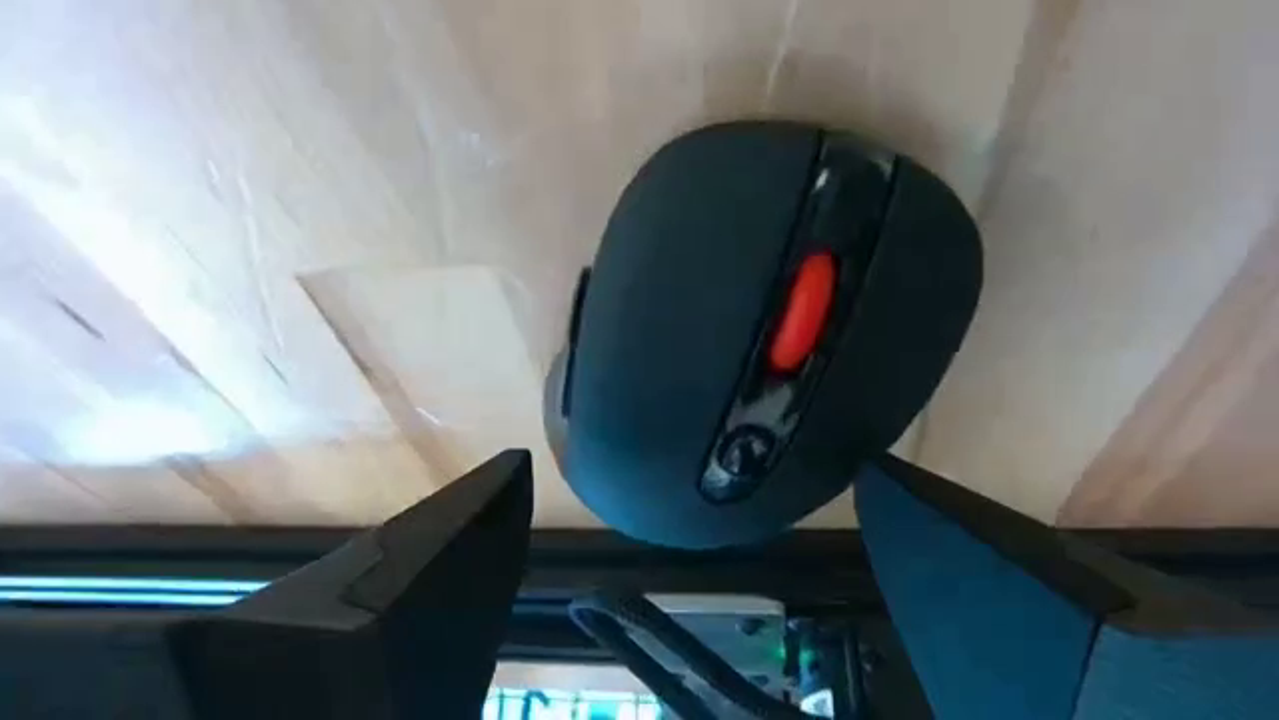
Question: Is the breadth of the mouse at (770, 329) smaller than 30 mm?
Answer: no

Question: Camera distance of the mouse at (770, 329)? Tell me briefly.
Answer: Depth: 88 mm.

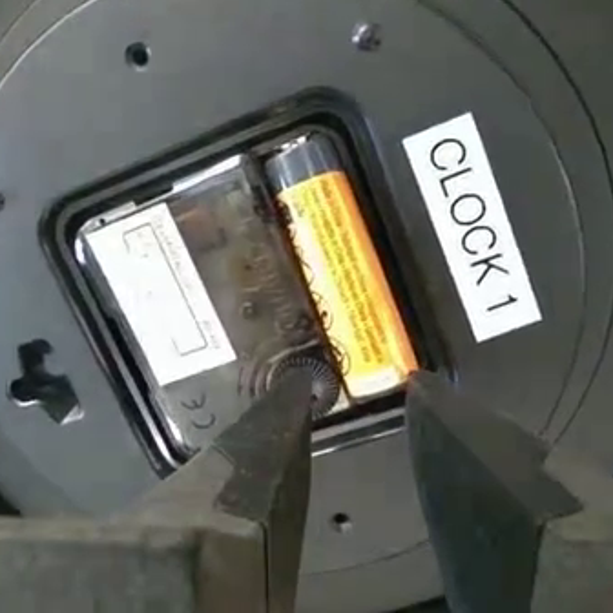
Question: Camera distance of the battery at (340, 285)? Tell me briefly.
Answer: Depth: 104 mm.

